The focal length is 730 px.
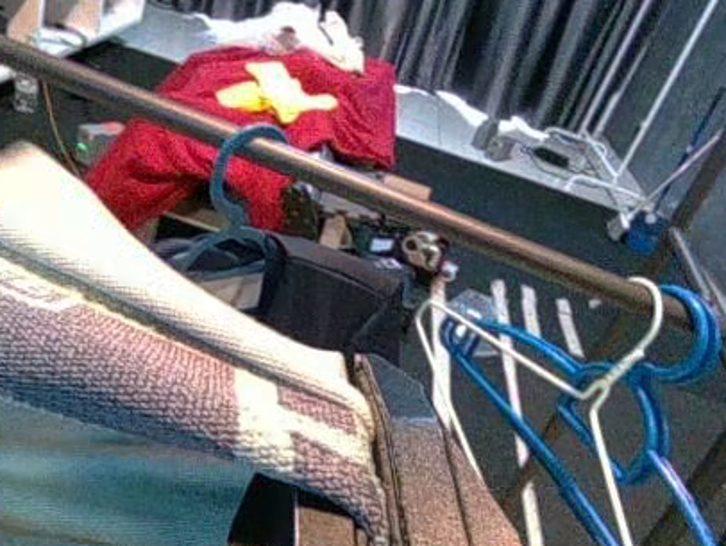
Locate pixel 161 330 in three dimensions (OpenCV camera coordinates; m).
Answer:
(-0.022, 0.006, 0.079)

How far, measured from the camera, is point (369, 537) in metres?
0.072

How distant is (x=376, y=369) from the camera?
9.8cm

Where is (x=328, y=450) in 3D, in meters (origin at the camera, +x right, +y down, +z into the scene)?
(-0.004, 0.018, 0.076)

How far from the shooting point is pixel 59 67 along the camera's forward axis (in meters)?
0.521

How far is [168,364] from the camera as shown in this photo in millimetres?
76

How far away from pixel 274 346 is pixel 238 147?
45.0 centimetres

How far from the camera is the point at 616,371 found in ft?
1.626

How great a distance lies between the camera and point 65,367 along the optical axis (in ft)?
0.235

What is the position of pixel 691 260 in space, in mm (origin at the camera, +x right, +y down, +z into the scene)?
(358, -13, 838)

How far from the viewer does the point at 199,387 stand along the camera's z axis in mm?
75

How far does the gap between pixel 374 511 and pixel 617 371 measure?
45.5cm

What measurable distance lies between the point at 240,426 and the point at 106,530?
44 mm

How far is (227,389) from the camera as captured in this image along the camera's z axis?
77 millimetres

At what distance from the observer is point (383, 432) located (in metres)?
0.082

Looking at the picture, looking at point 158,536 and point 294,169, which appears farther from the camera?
point 294,169

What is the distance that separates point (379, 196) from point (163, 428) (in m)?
0.439

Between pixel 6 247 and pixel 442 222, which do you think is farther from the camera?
pixel 442 222
